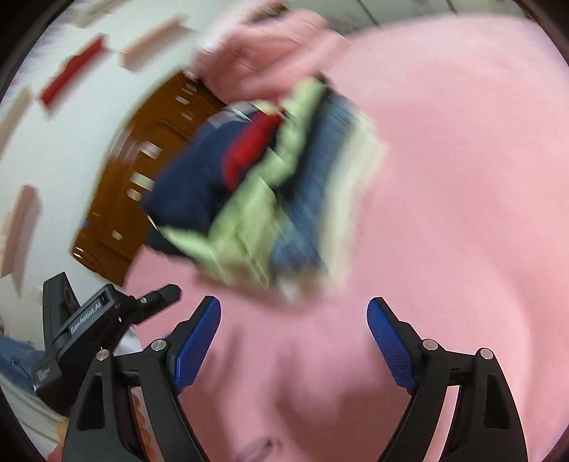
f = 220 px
How far away does the spot at pixel (393, 405) sit from the point where this was shot? Measure in millimeters. Roughly is fine. Spell it out.

One hundred thirty-seven millimetres

the depth at the spot at pixel (421, 331)? Measure in millimeters. Roughly is fine. Spell it out.

One hundred sixty millimetres

the spot at pixel (410, 108) vs the spot at pixel (420, 220), which is further away

The spot at pixel (410, 108)

So how far away from us is the spot at pixel (181, 364) in this picture? Measure in millimeters. Roughly is fine. Spell it out.

Sixty-four millimetres

How far is the spot at pixel (158, 351) from me, looking through this camera? Measure in millimeters. Roughly is fine. Spell it out.

Sixty-six millimetres

How far is the spot at pixel (177, 372) from me, looking through this camera? Measure in millimeters. Roughly is fine. Spell it out.

Sixty-one millimetres

I'd like to know the distance between the spot at pixel (158, 351) and the spot at pixel (393, 405). Measure in millimeters. Roughly is fine. Spell it out.

One hundred ninety-one millimetres

Distance, the spot at pixel (181, 364) to the spot at pixel (410, 108)? Measure in millimeters. Roughly is fine. Spell it out.

Four hundred thirty-six millimetres

